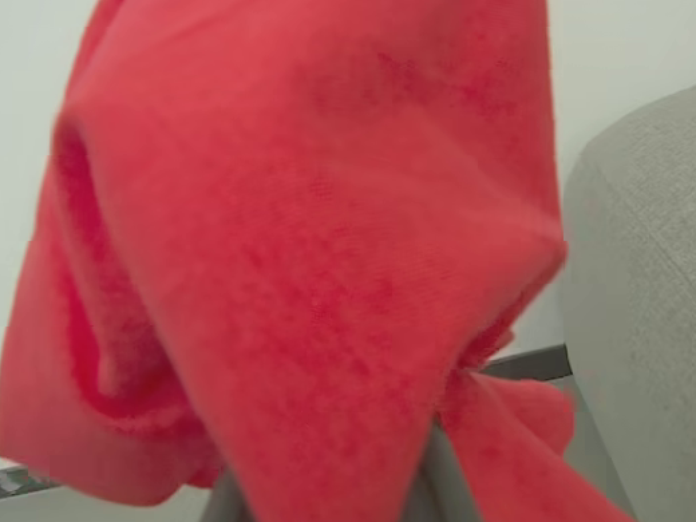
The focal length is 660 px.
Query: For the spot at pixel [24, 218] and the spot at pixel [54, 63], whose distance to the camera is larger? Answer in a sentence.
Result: Checking the spot at pixel [24, 218] against the spot at pixel [54, 63], the farther from the camera turns out to be the spot at pixel [24, 218].
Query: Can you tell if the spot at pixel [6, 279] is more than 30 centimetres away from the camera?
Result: Yes
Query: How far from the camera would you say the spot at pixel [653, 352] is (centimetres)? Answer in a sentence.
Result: The spot at pixel [653, 352] sits 35.2 centimetres from the camera.
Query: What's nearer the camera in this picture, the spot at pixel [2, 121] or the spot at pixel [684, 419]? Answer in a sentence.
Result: Of the spot at pixel [2, 121] and the spot at pixel [684, 419], the camera is closer to the spot at pixel [684, 419].
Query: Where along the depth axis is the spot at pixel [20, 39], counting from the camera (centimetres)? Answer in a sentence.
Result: Seen from the camera, the spot at pixel [20, 39] lies at a depth of 52.2 centimetres.
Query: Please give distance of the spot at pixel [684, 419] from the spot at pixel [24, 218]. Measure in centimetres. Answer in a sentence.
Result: A string stretched from the spot at pixel [684, 419] to the spot at pixel [24, 218] would measure 56.8 centimetres.
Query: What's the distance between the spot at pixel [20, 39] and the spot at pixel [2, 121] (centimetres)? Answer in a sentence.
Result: The distance from the spot at pixel [20, 39] to the spot at pixel [2, 121] is 7.8 centimetres.
